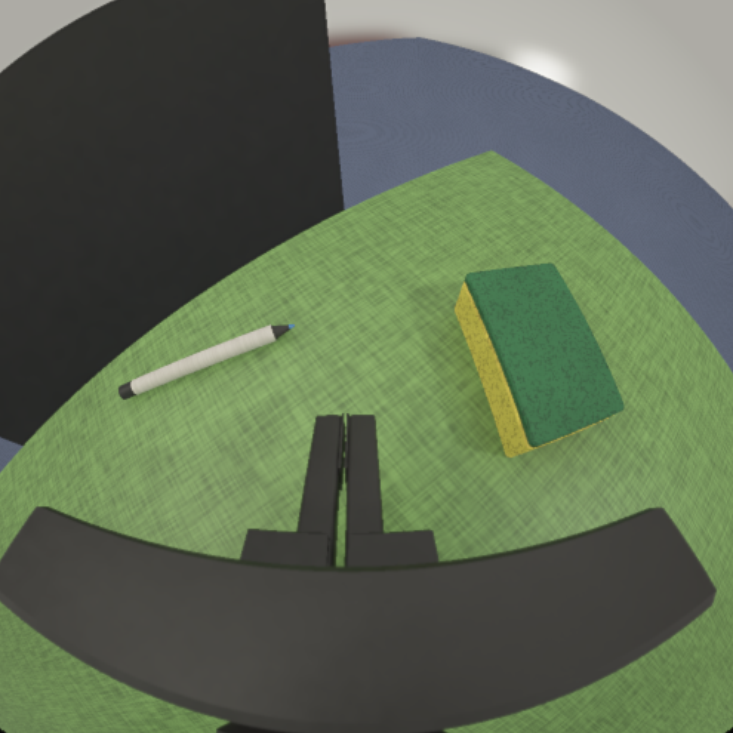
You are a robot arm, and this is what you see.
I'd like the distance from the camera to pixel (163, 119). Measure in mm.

About 293 millimetres.

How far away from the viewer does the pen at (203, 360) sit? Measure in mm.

About 175 millimetres.

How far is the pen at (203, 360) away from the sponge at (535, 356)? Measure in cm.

About 18.0 centimetres.

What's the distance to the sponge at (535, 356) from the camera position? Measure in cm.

About 14.2 centimetres.

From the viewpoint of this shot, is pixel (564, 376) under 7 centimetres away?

No.

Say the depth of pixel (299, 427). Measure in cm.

About 16.8 centimetres.

